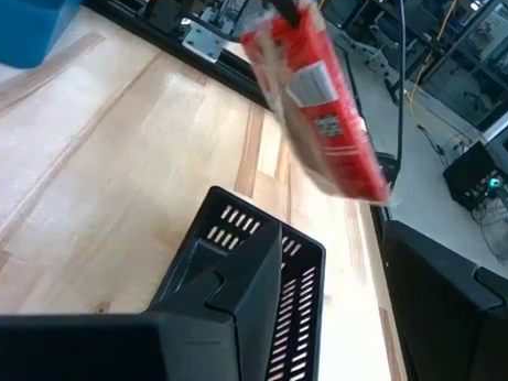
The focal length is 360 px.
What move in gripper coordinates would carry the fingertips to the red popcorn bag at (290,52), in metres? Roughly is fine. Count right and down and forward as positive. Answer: (-0.02, -0.05, 0.17)
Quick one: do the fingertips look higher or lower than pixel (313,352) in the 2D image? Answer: higher
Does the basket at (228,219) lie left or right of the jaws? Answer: left
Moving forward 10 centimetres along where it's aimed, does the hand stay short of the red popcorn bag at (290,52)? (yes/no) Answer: yes
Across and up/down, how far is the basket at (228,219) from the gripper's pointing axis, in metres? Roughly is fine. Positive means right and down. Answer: (-0.08, 0.08)
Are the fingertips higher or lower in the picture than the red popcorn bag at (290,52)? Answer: lower
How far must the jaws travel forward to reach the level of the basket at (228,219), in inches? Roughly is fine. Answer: 7
